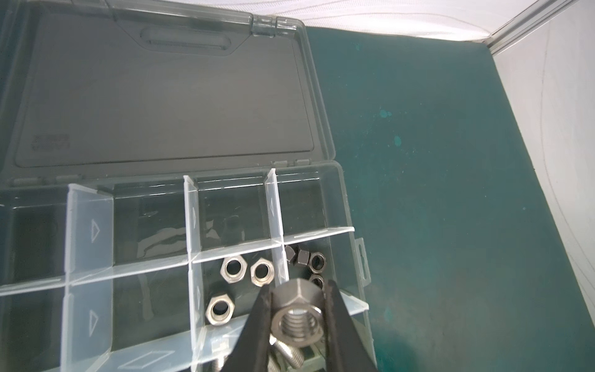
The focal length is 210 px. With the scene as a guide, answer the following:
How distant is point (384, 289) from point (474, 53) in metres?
0.459

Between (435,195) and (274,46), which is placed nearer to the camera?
(274,46)

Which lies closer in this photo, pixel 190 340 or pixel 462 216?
pixel 190 340

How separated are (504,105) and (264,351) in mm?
566

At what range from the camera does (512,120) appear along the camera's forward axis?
396 mm

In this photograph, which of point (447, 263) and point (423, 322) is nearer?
point (423, 322)

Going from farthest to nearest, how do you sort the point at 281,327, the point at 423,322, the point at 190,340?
the point at 423,322
the point at 190,340
the point at 281,327

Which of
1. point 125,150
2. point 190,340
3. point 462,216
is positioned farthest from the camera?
point 462,216

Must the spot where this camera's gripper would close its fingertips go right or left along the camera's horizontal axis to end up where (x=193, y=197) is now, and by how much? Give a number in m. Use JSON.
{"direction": "left", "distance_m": 0.091}

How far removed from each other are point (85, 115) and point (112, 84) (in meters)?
0.040

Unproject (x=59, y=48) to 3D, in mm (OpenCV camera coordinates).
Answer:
(-241, -126, 213)

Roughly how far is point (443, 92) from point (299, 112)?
27.0 centimetres

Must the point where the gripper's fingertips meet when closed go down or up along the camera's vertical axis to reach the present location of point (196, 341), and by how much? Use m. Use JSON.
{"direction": "down", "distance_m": 0.059}

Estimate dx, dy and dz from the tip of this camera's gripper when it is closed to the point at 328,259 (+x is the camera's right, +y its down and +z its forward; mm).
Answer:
(40, 34, 145)

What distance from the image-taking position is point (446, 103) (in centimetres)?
35.4

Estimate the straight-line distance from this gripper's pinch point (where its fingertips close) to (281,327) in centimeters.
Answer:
1.4

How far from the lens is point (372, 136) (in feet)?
0.976

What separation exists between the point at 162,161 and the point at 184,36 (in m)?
0.147

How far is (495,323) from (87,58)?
58.4 centimetres

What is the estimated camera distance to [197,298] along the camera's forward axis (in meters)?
0.171

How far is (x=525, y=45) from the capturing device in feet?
1.362

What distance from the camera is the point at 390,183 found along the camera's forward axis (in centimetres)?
28.9

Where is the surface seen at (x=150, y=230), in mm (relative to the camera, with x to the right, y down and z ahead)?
(-138, 46, 200)

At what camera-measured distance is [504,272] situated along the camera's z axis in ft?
1.019

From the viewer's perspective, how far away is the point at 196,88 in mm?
242

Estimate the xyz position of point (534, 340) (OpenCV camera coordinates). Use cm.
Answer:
(34.5, 21.6, 29.9)

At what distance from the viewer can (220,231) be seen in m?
0.216
